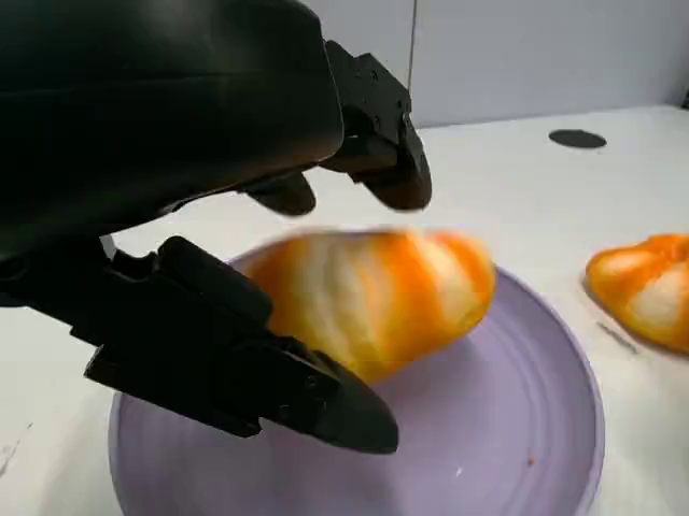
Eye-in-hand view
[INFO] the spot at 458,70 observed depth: 40 centimetres
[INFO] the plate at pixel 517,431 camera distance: 17 centimetres
